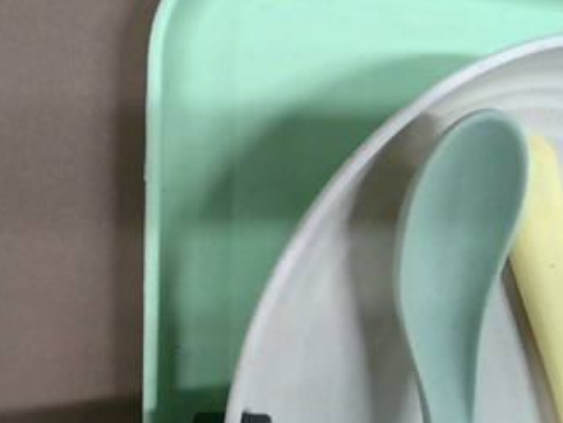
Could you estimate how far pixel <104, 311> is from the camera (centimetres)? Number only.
16.4
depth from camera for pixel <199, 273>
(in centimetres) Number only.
16.6
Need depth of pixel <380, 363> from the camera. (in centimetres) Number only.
17.4
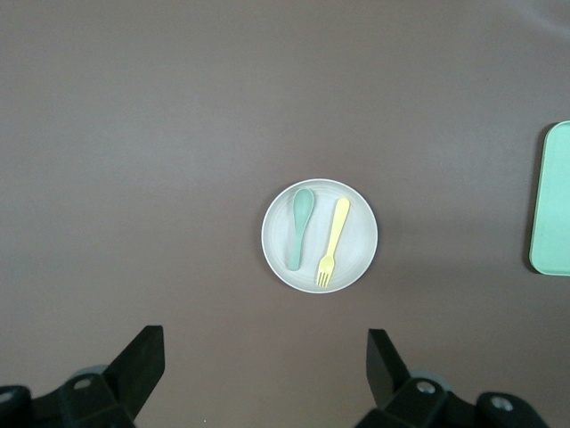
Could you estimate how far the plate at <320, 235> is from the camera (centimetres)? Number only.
61.6
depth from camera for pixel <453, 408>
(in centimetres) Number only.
10.2
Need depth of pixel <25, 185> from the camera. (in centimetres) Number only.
62.0
